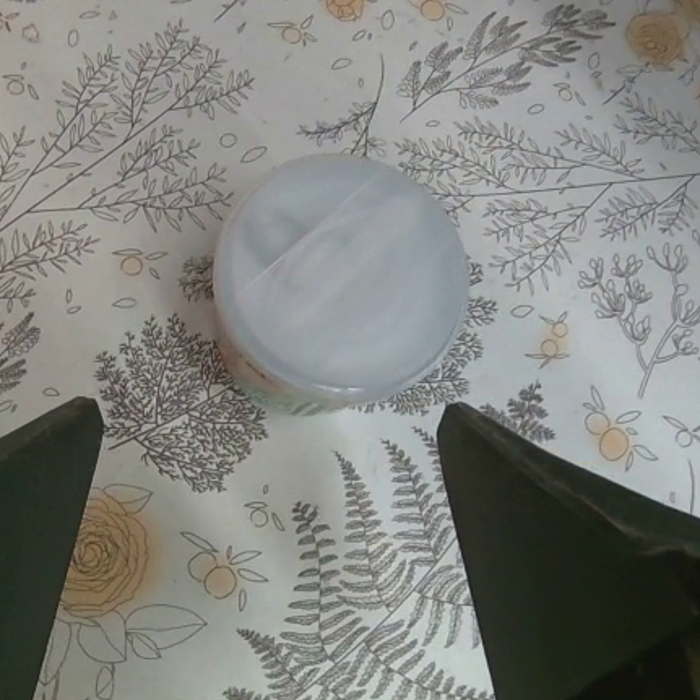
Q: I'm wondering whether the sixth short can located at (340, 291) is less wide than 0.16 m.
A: yes
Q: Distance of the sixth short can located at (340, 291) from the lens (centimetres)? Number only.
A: 16
